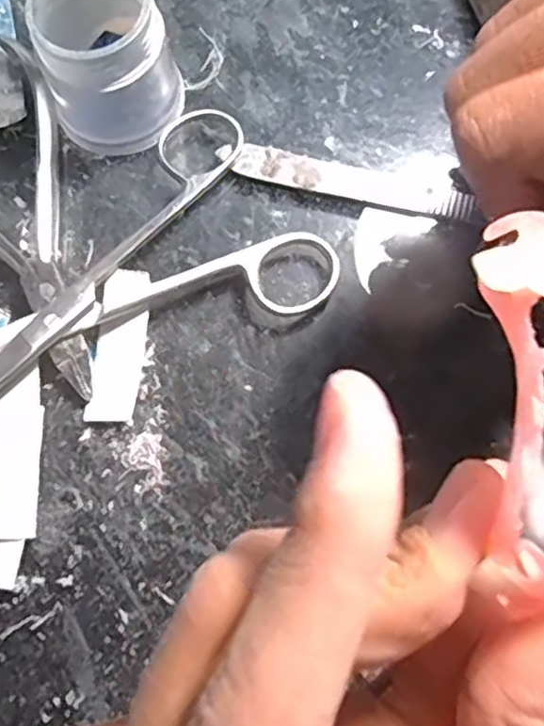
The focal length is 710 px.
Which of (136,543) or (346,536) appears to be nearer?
(346,536)

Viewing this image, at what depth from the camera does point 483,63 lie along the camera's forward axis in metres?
0.14

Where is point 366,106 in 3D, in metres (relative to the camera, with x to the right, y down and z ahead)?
(0.033, -0.090, 0.240)

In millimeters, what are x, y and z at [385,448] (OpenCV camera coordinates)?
(14, 10, 90)

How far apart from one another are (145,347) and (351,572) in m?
0.14

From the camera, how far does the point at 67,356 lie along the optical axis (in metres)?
0.21

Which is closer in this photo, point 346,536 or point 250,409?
point 346,536

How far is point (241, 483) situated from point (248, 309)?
0.172 ft

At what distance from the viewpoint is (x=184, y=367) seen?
8.67 inches

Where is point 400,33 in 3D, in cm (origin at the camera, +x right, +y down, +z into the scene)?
(4.6, -11.9, 24.5)

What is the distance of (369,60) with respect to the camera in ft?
0.80

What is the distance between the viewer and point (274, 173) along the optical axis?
0.23 metres

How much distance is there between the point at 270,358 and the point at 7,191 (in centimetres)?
10.6

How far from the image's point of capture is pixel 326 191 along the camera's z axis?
229mm

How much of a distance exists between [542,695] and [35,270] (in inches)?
6.78

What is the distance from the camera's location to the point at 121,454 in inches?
8.39

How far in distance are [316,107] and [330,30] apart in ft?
0.11

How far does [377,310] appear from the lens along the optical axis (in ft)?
0.73

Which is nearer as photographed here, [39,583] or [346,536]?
[346,536]

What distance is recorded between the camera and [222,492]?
8.43 inches
